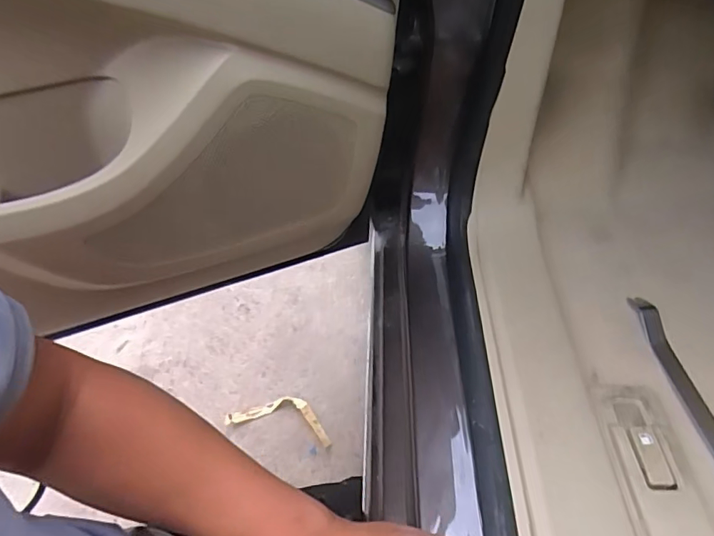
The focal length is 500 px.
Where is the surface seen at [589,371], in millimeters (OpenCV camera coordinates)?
(253, 112, 544)

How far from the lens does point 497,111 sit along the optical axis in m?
0.565

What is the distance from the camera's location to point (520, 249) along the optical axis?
24.68 inches

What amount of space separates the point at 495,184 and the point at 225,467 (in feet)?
1.464

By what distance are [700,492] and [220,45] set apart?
54.4 centimetres

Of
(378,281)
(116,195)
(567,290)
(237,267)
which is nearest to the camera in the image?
(116,195)

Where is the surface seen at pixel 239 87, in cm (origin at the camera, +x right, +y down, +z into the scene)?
(-8.2, -12.6, 34.9)

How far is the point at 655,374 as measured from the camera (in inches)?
21.04

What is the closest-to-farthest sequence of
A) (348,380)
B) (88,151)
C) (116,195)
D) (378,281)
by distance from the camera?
1. (116,195)
2. (88,151)
3. (378,281)
4. (348,380)

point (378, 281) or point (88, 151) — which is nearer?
point (88, 151)

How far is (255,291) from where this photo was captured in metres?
1.098

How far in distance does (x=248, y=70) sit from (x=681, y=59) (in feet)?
2.058

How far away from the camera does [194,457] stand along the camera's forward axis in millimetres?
391

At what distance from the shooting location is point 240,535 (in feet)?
1.244

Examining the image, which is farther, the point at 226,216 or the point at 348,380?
the point at 348,380

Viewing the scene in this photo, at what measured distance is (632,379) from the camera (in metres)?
0.534

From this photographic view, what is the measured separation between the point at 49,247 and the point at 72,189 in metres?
0.055

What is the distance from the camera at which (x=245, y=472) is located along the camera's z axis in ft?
1.311

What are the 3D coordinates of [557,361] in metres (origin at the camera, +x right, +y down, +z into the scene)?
(0.219, 0.101, 0.545)

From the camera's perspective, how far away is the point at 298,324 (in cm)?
104.3

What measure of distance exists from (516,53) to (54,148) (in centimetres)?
45.1

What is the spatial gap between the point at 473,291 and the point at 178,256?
13.23 inches

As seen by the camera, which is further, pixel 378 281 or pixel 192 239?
pixel 378 281
